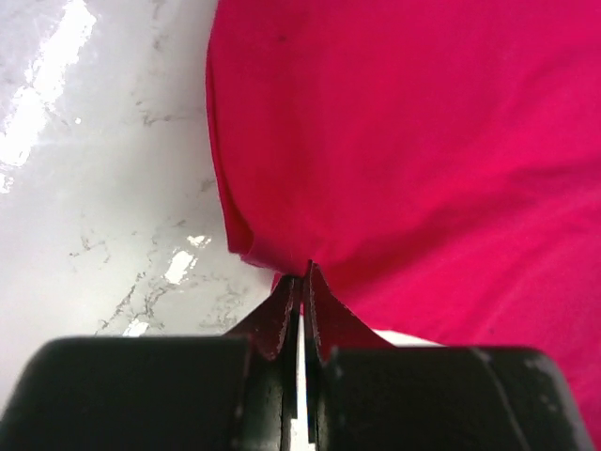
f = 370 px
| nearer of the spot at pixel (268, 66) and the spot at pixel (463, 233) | The spot at pixel (268, 66) |
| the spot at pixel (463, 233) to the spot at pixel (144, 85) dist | 162mm |
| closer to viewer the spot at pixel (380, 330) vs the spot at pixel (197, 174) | The spot at pixel (197, 174) |
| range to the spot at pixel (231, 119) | 133mm |
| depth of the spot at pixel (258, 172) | 146mm |
